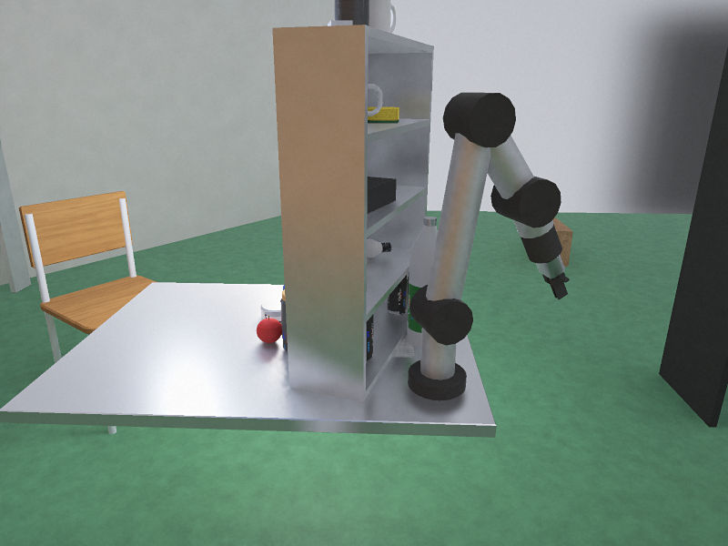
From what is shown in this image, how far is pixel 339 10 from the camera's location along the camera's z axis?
105.6cm

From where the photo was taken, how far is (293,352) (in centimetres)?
108.9

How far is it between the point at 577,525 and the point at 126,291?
1.91 metres

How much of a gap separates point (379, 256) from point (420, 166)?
25.3 centimetres

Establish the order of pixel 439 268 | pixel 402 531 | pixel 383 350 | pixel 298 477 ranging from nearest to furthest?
1. pixel 439 268
2. pixel 383 350
3. pixel 402 531
4. pixel 298 477

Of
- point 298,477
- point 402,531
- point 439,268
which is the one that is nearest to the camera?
point 439,268

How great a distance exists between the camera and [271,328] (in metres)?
1.28

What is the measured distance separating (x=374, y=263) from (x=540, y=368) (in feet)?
5.25

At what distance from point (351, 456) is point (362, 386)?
3.354ft

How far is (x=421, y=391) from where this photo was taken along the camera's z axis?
107.9cm

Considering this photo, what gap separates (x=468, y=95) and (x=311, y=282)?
1.463 ft

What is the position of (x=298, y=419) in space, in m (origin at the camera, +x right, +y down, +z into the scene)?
(-0.125, 0.278, 1.015)

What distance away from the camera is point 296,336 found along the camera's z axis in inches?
42.30

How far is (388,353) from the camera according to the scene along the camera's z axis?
1.23m

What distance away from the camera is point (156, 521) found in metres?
1.67

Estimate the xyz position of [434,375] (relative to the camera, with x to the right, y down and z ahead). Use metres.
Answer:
(0.143, 0.207, 1.082)

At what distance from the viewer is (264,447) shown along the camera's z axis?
79.57 inches

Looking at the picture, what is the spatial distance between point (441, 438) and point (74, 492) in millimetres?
1307

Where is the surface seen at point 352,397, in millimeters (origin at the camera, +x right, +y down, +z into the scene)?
(-23, 249, 1074)

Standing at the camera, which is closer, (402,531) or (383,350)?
(383,350)

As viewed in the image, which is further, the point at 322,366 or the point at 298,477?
the point at 298,477

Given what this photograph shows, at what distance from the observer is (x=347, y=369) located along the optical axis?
1.06 metres
